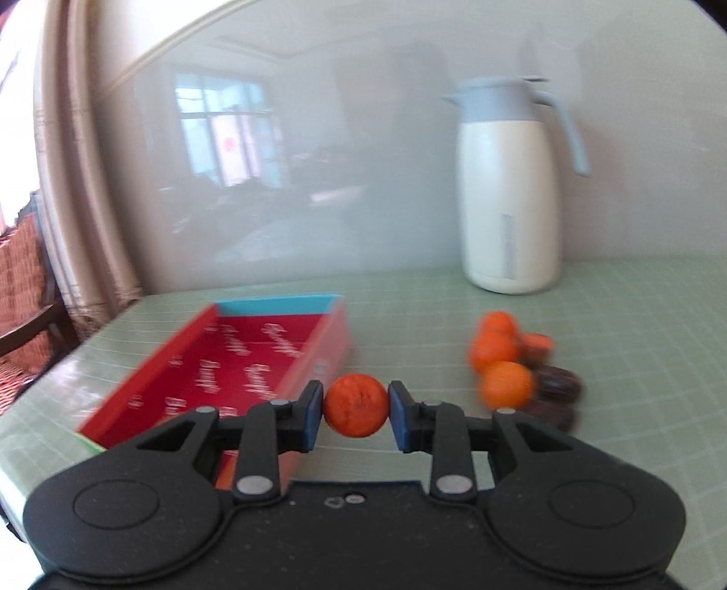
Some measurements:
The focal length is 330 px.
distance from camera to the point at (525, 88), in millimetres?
283 mm
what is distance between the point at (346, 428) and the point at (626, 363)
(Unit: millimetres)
270 mm
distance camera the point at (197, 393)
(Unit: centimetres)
31.2 cm
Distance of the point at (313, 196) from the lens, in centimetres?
52.1 cm
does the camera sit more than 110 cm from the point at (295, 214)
no
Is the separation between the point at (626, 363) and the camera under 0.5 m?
yes
